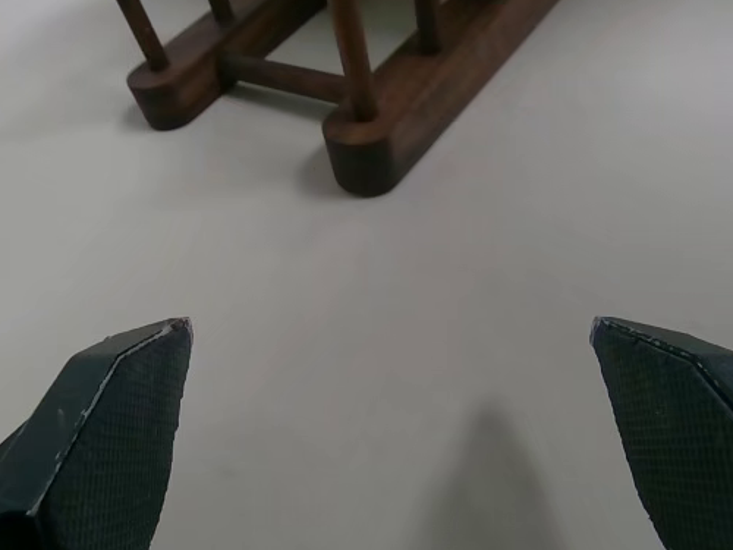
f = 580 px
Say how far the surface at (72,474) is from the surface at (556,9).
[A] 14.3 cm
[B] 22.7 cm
[B] 22.7 cm
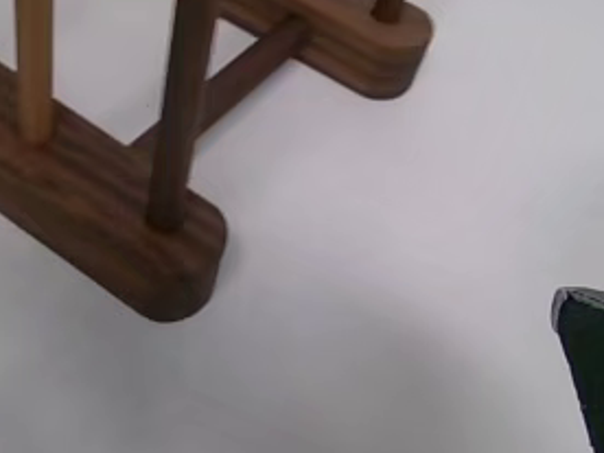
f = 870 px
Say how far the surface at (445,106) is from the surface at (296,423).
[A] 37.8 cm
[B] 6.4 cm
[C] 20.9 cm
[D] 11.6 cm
[D] 11.6 cm
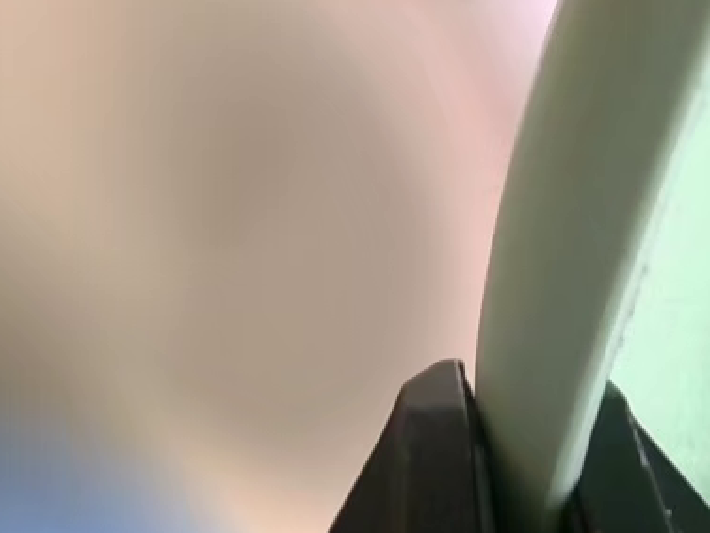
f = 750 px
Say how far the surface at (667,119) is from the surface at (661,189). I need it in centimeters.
0.6 cm
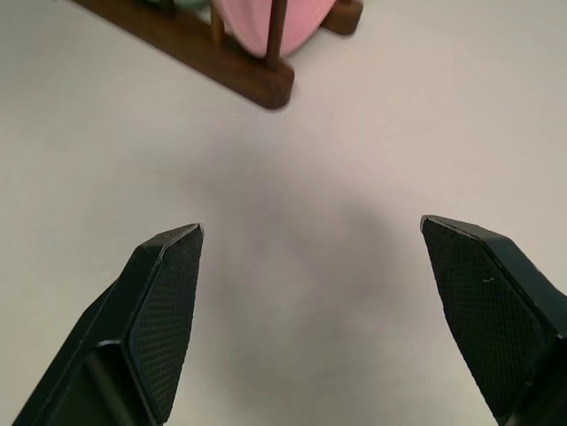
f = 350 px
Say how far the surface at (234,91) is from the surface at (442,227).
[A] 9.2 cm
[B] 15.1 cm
[B] 15.1 cm
